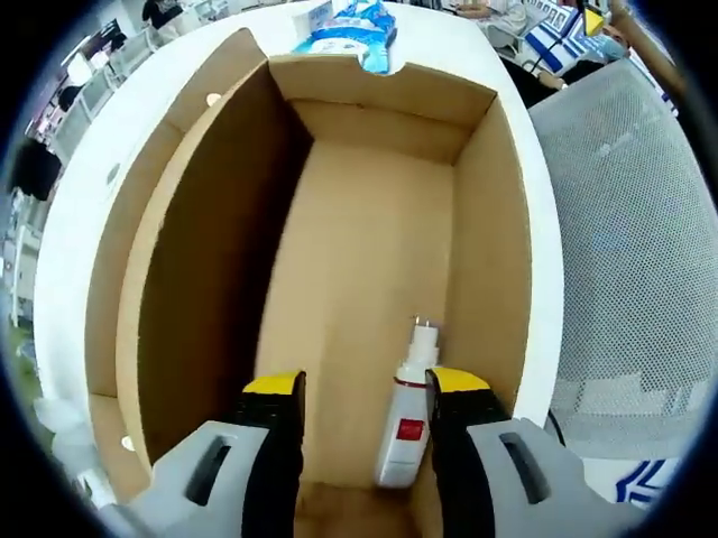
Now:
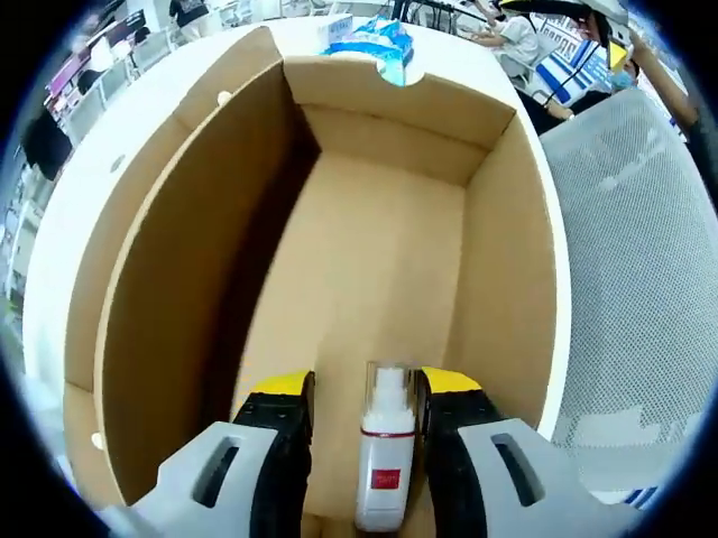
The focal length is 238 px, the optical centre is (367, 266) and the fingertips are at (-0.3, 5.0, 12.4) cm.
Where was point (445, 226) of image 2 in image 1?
[437, 205]
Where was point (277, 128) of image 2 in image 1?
[270, 123]
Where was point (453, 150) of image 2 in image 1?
[439, 132]
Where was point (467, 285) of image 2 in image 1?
[459, 260]
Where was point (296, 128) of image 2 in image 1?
[288, 121]
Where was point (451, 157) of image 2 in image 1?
[438, 138]
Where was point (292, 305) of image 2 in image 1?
[300, 292]
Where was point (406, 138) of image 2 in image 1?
[393, 123]
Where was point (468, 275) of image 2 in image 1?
[459, 250]
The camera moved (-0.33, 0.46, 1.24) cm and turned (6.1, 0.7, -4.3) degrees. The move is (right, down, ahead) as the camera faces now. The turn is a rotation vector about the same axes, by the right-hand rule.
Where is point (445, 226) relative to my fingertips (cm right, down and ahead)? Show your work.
In image 1: (437, 205)
Lens distortion: too large to triangulate
Estimated depth ≈ 17.0 cm
Right of the camera ≈ 5.9 cm
Down from the camera ≈ -3.0 cm
Offset = (right, down, depth) − fingertips = (5.9, -3.0, 17.0) − (-0.3, 5.0, 12.4) = (6.2, -8.0, 4.6) cm
Between the fingers? no
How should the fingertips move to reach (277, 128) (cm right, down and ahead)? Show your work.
In image 1: (270, 123)
Lens distortion: too large to triangulate
Estimated depth ≈ 13.1 cm
Right of the camera ≈ -6.0 cm
Down from the camera ≈ -9.2 cm
Offset = (right, down, depth) − fingertips = (-6.0, -9.2, 13.1) − (-0.3, 5.0, 12.4) = (-5.7, -14.2, 0.7) cm
Between the fingers? no
